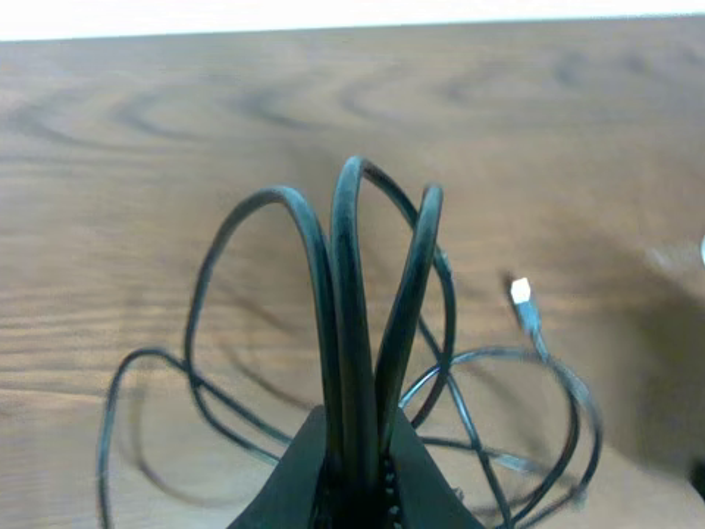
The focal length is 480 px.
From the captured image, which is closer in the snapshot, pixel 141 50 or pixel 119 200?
pixel 119 200

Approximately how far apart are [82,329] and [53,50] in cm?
27.7

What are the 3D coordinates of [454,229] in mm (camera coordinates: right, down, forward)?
(91, -31, 425)

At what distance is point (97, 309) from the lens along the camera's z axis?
365mm

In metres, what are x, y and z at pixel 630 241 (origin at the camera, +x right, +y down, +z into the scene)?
(0.261, -0.021, 0.441)

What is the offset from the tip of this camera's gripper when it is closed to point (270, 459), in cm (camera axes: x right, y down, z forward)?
(-5.8, 10.6, 24.6)

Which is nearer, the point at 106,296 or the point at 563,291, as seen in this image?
the point at 106,296

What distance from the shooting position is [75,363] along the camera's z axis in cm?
35.0

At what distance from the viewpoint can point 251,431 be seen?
347mm

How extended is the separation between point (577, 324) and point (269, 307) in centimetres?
26.1

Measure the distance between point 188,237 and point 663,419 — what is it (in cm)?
41.7

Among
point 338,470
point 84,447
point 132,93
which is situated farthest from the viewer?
point 132,93

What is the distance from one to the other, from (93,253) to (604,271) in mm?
437

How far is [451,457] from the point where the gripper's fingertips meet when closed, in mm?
292

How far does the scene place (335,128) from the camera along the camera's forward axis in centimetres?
45.0

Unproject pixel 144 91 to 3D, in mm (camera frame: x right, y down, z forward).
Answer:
(-193, -160, 442)

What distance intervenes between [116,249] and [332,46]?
0.946 ft

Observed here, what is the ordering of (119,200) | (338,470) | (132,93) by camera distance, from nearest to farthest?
1. (338,470)
2. (119,200)
3. (132,93)

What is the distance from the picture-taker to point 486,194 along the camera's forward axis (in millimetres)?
442

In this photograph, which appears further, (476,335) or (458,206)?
(458,206)

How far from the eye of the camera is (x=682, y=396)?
0.393m

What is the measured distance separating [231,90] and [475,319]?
30.8cm

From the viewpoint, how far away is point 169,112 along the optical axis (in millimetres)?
437

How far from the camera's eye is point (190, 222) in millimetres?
399

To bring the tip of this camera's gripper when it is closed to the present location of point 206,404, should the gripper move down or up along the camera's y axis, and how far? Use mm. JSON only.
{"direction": "down", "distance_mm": 69}

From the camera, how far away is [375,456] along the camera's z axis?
0.077 m

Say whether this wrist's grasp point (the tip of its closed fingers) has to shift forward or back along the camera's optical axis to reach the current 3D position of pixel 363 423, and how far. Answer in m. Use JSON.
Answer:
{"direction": "back", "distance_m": 0.018}
